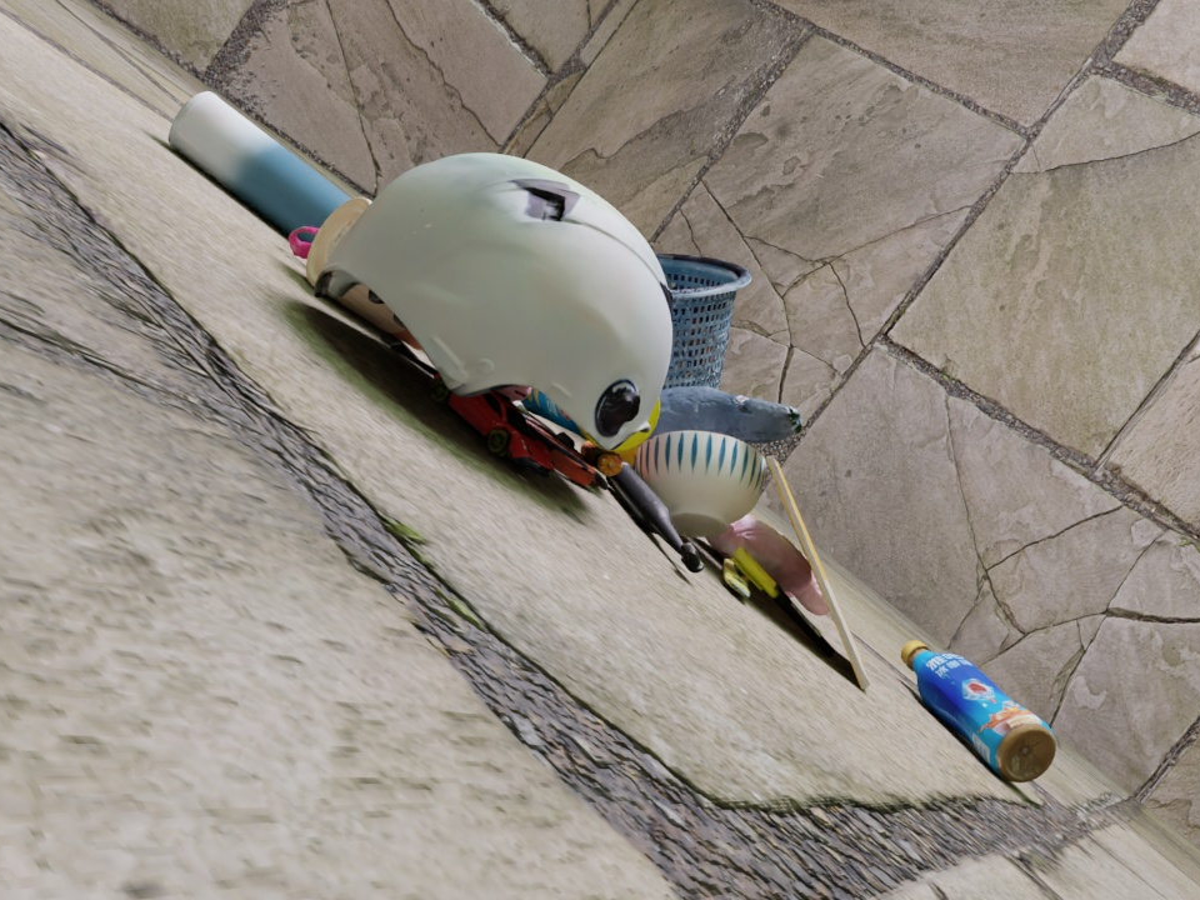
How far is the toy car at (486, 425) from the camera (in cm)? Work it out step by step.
Opposite edges: (439, 377), (543, 472)
Physical size across the view ≈ 9.4 cm
Size in pixels = √((543 − 439)² + (472 − 377)²) = 141 px
Focal length ≈ 1150 px
Distance from the camera = focal length × physical size / size in pixels = 1150 × 9.4 / 141 = 76.7 cm
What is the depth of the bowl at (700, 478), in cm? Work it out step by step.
Opposite edges: (635, 469), (766, 469)
Physical size across the view ≈ 11.6 cm
Size in pixels = 766 − 635 = 131 px
Distance from the camera = focal length × physical size / size in pixels = 1150 × 11.6 / 131 = 101.8 cm
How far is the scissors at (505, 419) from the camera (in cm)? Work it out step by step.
Opposite edges: (389, 346), (605, 483)
Physical size across the view ≈ 19.3 cm
Size in pixels = √((605 − 389)² + (483 − 346)²) = 256 px
Distance from the camera = focal length × physical size / size in pixels = 1150 × 19.3 / 256 = 86.7 cm
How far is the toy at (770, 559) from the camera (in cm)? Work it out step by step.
Opposite edges: (712, 537), (827, 613)
Physical size across the view ≈ 13.5 cm
Size in pixels = √((827 − 712)² + (613 − 537)²) = 138 px
Distance from the camera = focal length × physical size / size in pixels = 1150 × 13.5 / 138 = 112.5 cm
